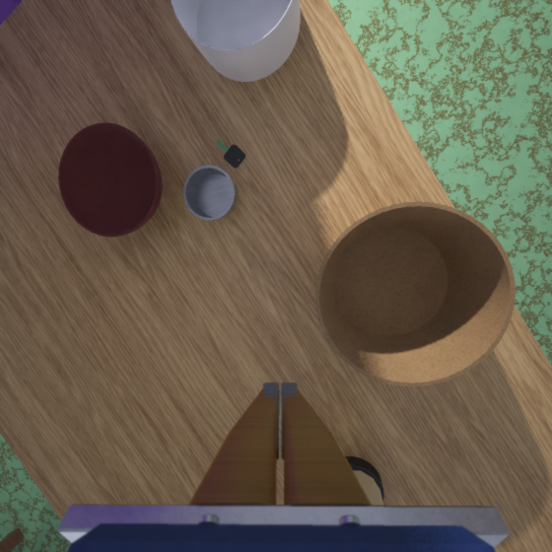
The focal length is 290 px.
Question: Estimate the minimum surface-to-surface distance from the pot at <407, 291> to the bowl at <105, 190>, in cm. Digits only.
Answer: 23.5

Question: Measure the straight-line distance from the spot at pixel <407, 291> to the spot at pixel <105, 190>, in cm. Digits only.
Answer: 46.9

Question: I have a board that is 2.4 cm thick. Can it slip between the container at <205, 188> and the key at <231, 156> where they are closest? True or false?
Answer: false

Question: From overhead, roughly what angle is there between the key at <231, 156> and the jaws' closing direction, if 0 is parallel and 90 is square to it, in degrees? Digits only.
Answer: 43

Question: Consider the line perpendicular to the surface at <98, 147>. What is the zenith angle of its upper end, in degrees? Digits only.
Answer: 59

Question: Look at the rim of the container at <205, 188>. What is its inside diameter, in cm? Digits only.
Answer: 6.6

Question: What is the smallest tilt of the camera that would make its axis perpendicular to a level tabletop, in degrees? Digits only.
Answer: 12

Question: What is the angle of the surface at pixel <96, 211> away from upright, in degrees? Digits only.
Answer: 35

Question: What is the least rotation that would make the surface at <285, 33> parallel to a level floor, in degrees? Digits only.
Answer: 88

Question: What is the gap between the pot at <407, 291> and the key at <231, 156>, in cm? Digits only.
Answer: 18.2

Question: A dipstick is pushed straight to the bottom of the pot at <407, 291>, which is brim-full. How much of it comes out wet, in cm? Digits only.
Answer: 9.8

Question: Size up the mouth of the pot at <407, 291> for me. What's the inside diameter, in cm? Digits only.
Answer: 18.8

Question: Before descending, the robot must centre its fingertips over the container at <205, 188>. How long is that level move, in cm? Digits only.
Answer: 18.2

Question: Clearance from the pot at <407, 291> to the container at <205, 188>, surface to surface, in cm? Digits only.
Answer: 14.9

